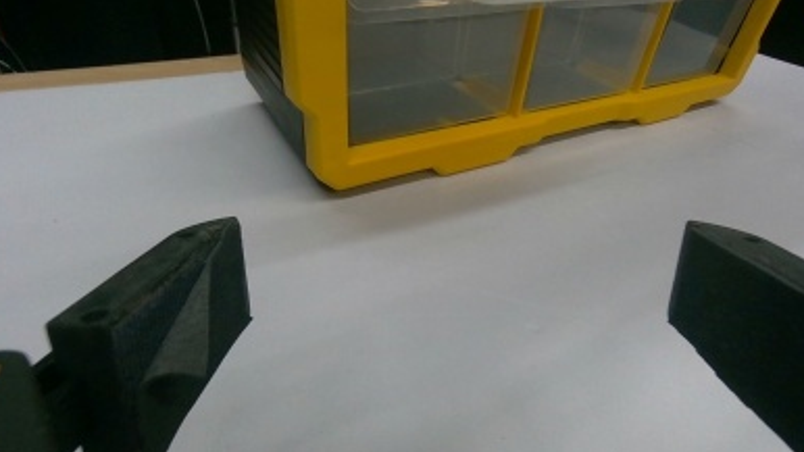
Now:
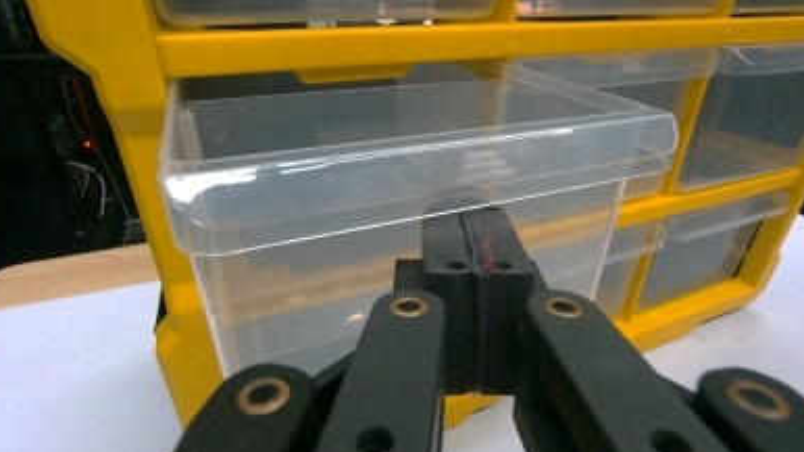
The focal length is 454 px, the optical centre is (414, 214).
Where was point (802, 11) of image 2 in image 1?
out of view
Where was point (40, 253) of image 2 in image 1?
out of view
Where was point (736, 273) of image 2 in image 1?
[718, 70]
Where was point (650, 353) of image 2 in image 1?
[653, 125]
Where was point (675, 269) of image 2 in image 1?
[679, 46]
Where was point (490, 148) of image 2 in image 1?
out of view
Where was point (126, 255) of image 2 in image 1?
[120, 71]
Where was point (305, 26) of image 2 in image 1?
out of view
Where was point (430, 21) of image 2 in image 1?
out of view
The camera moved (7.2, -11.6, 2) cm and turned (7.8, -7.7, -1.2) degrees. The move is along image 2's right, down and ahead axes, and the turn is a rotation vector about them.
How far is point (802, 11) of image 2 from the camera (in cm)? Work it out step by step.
Match in image 1: out of view, so can't triangulate
Depth by eye: about 23.3 cm
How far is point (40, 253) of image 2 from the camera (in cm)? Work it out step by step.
Match in image 1: out of view, so can't triangulate
Depth by eye: about 136.1 cm
